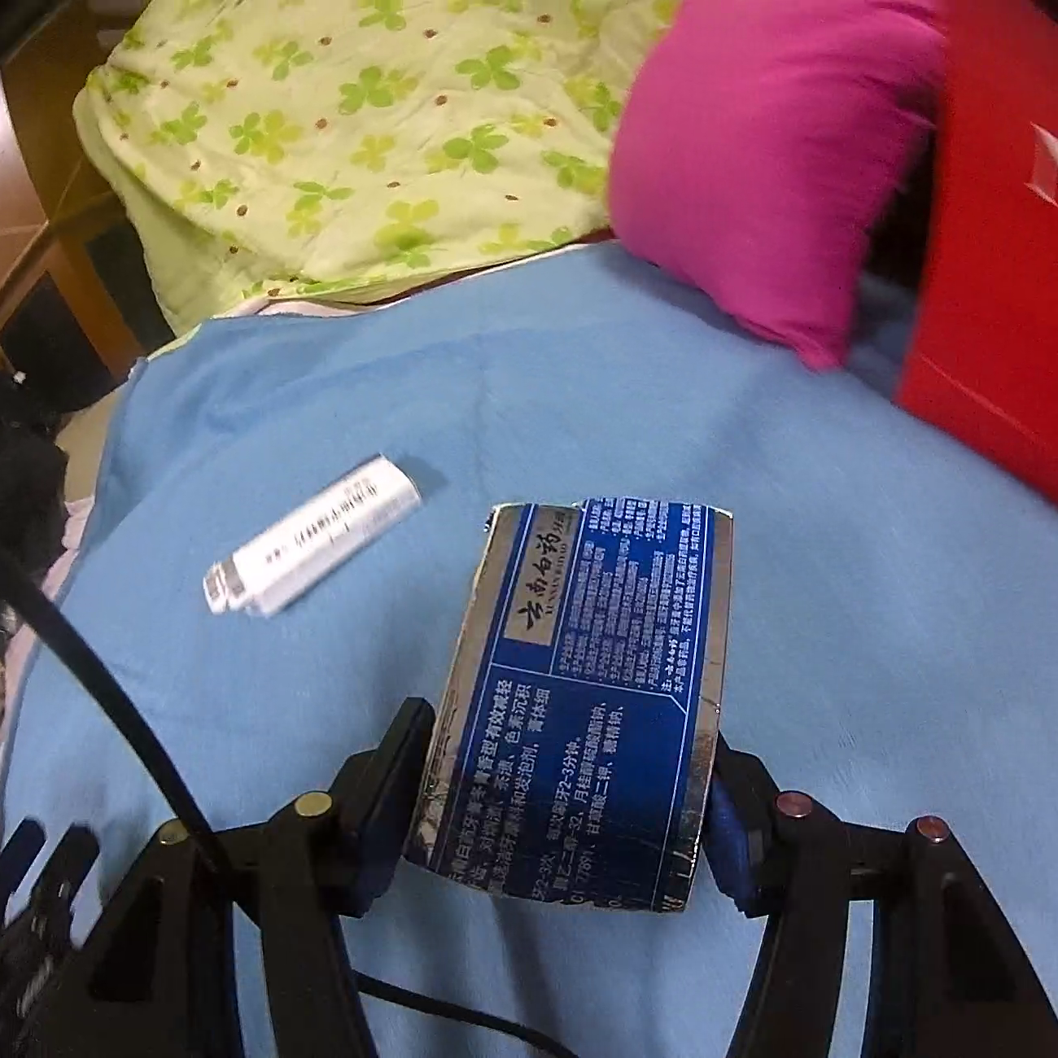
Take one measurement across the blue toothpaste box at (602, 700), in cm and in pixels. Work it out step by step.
True size ≈ 5.5 cm
Edges: (449, 676), (718, 719)
Size in pixels = sqrt((718 - 449)^2 + (719 - 676)^2) = 272 px
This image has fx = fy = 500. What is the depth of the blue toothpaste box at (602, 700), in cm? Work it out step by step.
Distance = focal length * true size / size in pixels = 500 * 5.5 / 272 = 10.1 cm
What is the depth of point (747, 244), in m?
0.25
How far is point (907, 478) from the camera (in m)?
0.20
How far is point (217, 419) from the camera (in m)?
0.43
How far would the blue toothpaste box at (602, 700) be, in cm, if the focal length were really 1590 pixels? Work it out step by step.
Distance = focal length * true size / size in pixels = 1590 * 5.5 / 272 = 32.2 cm
